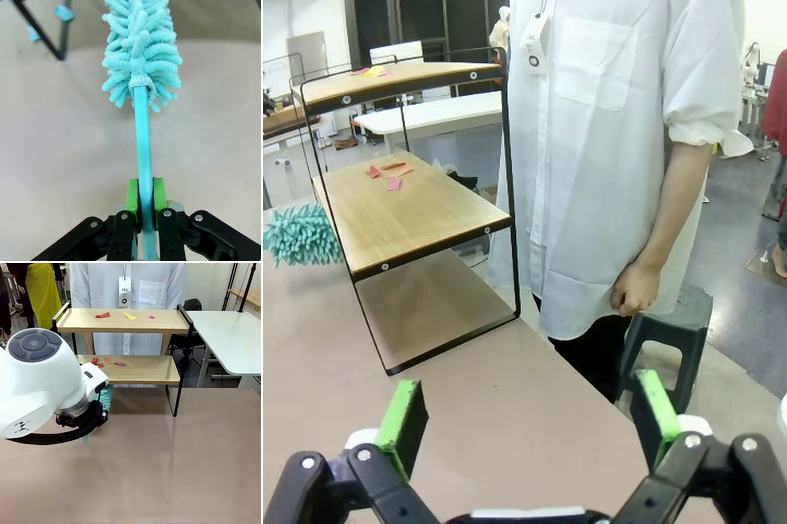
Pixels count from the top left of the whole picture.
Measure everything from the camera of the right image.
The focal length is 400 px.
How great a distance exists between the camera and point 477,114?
1.90 m

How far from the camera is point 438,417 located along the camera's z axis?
42.2 centimetres

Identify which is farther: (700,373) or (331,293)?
(700,373)

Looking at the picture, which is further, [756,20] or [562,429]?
[756,20]

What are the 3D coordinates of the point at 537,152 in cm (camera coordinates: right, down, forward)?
(2.3, -19.2, 67.2)

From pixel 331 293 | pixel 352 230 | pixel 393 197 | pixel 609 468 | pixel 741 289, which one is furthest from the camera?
pixel 741 289

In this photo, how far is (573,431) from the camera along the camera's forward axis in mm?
403

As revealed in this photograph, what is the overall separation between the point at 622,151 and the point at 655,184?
76mm

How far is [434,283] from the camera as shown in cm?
65.0

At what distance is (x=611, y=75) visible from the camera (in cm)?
53.2

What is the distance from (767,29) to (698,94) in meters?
4.50

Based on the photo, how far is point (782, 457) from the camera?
1.05 metres

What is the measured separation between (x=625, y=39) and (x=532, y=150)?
0.26 metres

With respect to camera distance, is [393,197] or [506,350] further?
[393,197]

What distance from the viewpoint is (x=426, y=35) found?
6736 millimetres

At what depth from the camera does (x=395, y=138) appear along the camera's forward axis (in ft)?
6.33

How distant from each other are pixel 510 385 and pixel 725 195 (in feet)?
9.97

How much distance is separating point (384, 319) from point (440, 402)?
19.0cm

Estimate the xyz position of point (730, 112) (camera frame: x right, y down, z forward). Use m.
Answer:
(0.289, -0.210, 0.475)

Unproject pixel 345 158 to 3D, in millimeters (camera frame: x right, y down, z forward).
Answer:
(-2229, -1301, 4445)

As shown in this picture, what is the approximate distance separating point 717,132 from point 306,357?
2.225 feet

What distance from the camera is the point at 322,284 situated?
2.150 feet

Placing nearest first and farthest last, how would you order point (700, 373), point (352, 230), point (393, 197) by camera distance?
point (352, 230), point (393, 197), point (700, 373)
